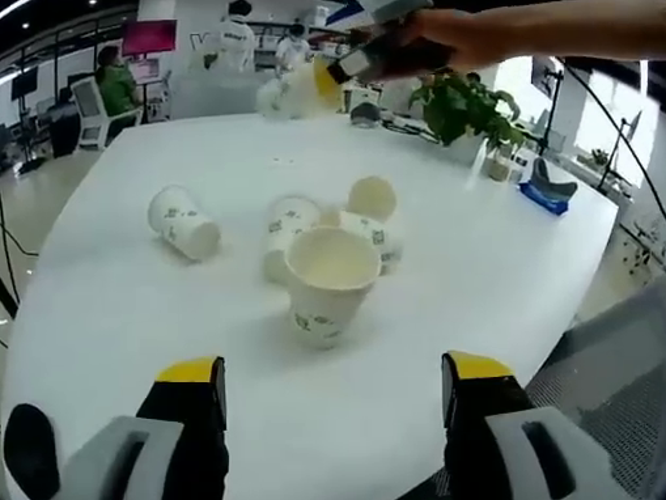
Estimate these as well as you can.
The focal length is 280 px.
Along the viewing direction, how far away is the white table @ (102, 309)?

228 millimeters.

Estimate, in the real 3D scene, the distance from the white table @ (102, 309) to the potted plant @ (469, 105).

932 millimeters.

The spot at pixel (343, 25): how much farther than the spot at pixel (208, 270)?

3730 millimeters.

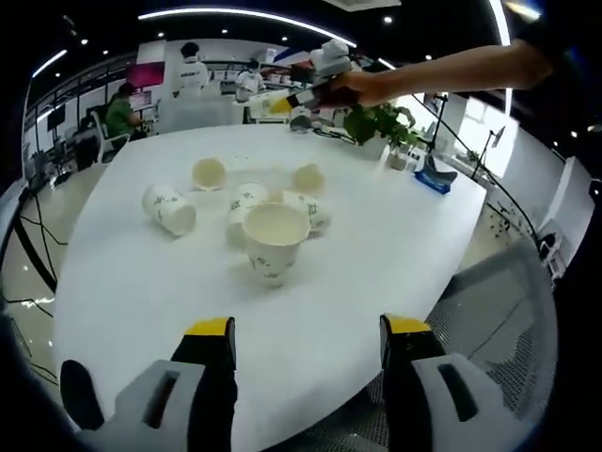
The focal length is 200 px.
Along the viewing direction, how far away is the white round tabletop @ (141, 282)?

196 millimeters.

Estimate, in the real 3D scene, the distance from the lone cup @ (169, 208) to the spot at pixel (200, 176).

147 millimeters.

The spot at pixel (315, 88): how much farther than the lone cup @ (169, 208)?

60 millimeters.

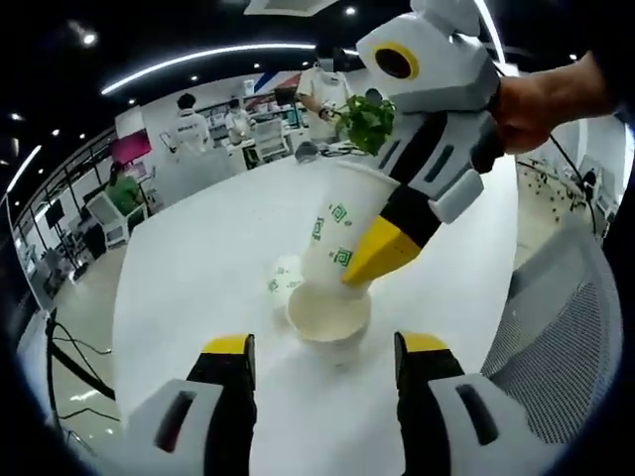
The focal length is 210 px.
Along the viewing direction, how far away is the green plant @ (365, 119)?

674 millimeters.

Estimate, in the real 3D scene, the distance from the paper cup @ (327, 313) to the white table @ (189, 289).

335 millimeters.

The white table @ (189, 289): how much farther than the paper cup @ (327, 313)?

186 millimeters.

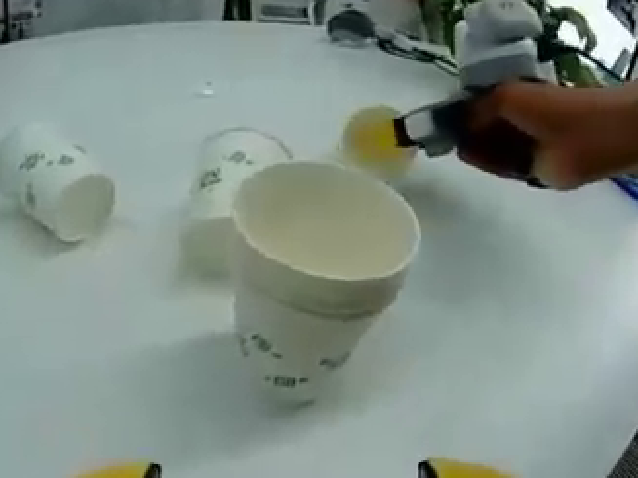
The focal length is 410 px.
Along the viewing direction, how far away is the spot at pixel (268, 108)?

500 millimeters.

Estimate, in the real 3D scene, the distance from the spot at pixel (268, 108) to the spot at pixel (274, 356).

403 millimeters.

